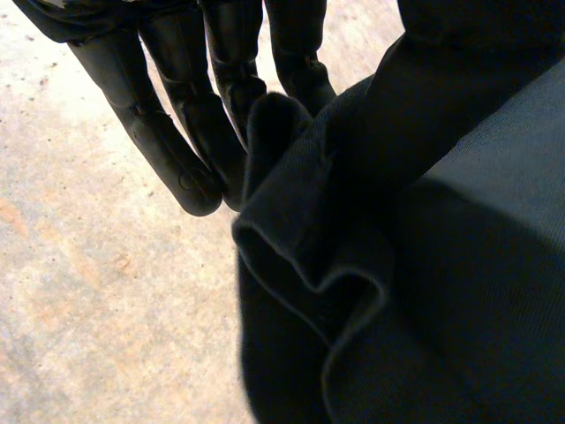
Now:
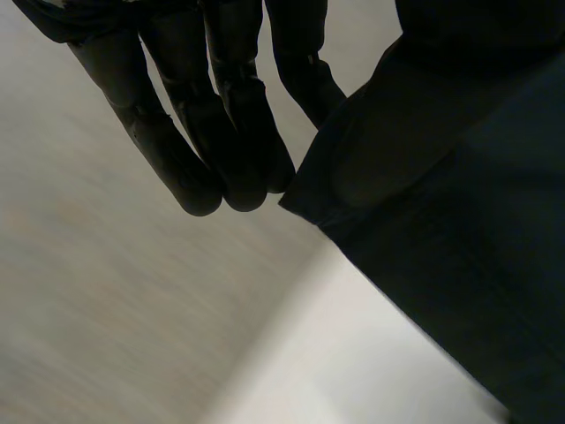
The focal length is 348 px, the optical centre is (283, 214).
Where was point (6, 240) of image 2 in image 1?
[67, 275]
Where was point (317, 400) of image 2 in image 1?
out of view
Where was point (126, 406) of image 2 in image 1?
out of view
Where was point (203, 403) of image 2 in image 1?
out of view
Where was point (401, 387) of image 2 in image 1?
out of view
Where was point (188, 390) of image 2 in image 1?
out of view
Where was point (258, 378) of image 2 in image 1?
out of view
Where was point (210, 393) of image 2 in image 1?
out of view
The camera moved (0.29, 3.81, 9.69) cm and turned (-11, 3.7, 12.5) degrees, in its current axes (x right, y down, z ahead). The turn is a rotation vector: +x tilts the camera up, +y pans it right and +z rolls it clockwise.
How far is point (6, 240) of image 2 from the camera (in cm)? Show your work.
Same point in image 1: (67, 275)
Lens distortion: small
Corrected for the turn = (67, 275) rotated by (11, -3.7, -12.5) degrees = (53, 257)
Disparity in x = 53 − 6 = 47 px
Pixels from centre = 53 − 283 = -230 px
Depth = (focal length × move right − pixels from centre × move ahead) ÷ disparity = (348 × 0.29 − (-230) × 9.69) ÷ 47 = (100.92 − (-2228.7)) ÷ 47 = 2329.62 ÷ 47 = 49.6 cm
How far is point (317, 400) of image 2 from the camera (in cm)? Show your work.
Same point in image 1: out of view, so can't triangulate
Depth ≈ 49.8 cm
